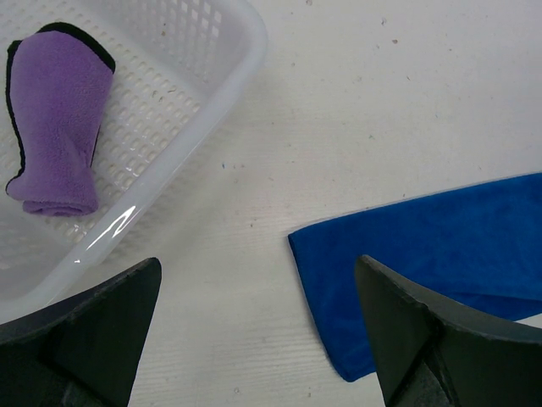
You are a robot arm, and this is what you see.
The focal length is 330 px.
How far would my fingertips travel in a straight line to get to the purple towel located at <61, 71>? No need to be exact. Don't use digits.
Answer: twenty-two centimetres
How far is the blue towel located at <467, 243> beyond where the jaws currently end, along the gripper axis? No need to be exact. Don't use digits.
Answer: twelve centimetres
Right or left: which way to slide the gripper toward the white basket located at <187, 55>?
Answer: left
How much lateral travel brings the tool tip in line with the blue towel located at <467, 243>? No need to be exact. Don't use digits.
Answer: right: twenty-one centimetres
